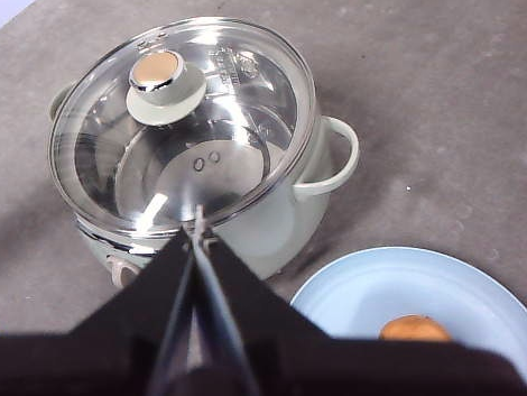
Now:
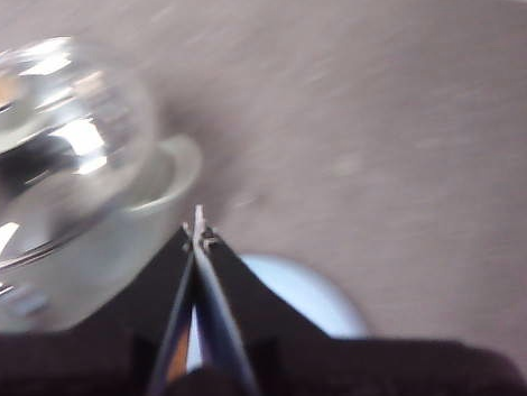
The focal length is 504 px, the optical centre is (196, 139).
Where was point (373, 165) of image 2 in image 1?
out of view
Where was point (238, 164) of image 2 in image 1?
[395, 146]
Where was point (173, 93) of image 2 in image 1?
[320, 68]
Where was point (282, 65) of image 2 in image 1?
[445, 40]
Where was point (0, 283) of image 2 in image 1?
hidden
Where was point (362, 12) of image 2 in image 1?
out of view
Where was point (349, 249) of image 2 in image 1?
out of view
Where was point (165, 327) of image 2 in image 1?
on the gripper
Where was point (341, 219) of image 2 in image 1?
[519, 213]
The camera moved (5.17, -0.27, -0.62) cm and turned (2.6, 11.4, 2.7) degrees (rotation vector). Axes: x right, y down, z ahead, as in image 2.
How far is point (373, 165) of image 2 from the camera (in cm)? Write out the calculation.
Match in image 1: out of view, so can't triangulate
Depth by eye ~ 52.7 cm
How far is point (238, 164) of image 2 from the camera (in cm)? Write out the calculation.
Match in image 1: (395, 146)
Lens distortion: small
Corrected for the turn = (395, 146) rotated by (-2.6, -11.4, -2.7) degrees = (287, 161)
Parallax in x = 287 - 238 = 49 px
Pixels from centre = 287 - 196 = 91 px
Depth = (focal length * move right - pixels from centre * move ahead) / parallax = (504 * 5.17 - 91 * (-0.62)) / 49 = (2605.68 - (-56.42)) / 49 = 2662.1 / 49 = 54.3 cm
